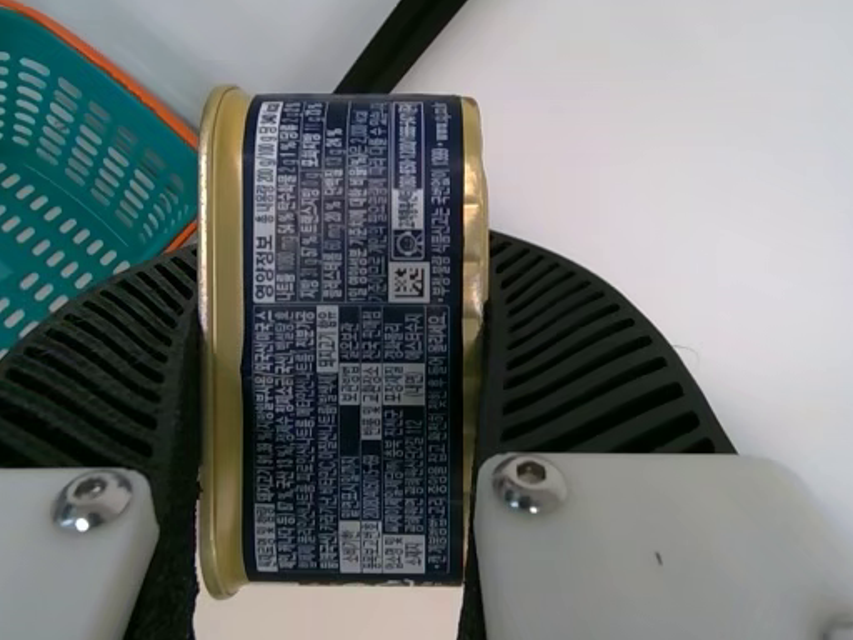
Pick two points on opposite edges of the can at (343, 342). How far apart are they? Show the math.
Physical size ~ 7.9 cm
Opposite edges: (343, 97), (343, 582)
Apparent size = 582 - 97 = 485 px
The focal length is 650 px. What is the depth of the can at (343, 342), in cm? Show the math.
Distance = focal length * physical size / apparent size = 650 * 7.9 / 485 = 10.6 cm
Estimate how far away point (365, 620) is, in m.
0.457
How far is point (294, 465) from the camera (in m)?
0.104
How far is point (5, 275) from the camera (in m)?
0.646
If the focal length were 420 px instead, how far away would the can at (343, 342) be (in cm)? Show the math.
Distance = focal length * physical size / apparent size = 420 * 7.9 / 485 = 6.8 cm
